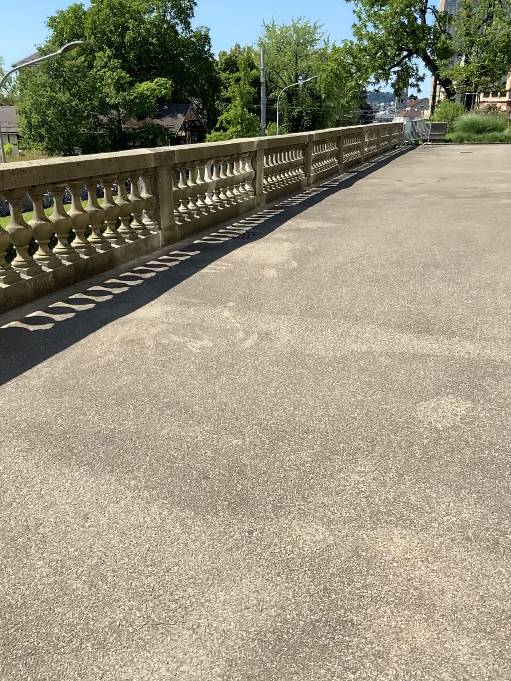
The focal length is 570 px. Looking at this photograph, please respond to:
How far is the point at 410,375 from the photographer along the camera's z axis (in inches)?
134

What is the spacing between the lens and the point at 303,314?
438cm

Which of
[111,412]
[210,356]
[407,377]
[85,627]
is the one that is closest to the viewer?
[85,627]

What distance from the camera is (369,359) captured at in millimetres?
3623

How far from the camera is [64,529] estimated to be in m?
2.13

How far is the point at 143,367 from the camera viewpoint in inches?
138

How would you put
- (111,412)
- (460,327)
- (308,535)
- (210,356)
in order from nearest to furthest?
(308,535), (111,412), (210,356), (460,327)

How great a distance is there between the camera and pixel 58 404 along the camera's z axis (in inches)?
120

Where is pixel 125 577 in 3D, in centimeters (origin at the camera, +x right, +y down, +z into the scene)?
(-44, 82, 192)

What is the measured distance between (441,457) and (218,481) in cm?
103

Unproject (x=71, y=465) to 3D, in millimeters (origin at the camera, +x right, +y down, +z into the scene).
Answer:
(-811, 589, 2521)

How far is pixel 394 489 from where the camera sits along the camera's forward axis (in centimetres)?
238

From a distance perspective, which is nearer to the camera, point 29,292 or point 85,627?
point 85,627

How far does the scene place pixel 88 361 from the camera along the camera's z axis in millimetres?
3574

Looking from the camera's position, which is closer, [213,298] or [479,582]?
[479,582]

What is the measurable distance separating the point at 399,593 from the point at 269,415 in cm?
125

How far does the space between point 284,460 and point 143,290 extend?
2803 mm

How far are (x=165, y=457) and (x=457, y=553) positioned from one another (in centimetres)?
129

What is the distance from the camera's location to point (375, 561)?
200cm

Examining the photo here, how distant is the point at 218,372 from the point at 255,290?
1.65 metres

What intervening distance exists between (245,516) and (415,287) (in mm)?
3293

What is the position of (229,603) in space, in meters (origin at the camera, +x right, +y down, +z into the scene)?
(-0.08, 0.87, 1.83)

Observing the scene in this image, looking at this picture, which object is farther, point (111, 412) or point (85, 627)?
point (111, 412)
